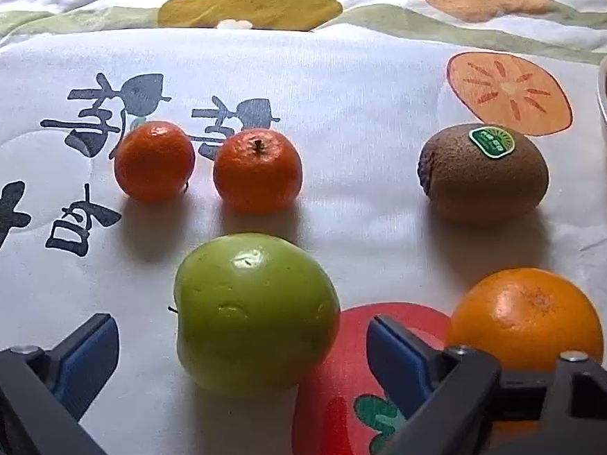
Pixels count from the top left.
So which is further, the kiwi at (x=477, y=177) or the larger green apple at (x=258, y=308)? The kiwi is the more distant one.
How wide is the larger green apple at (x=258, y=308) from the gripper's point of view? roughly 4.5 cm
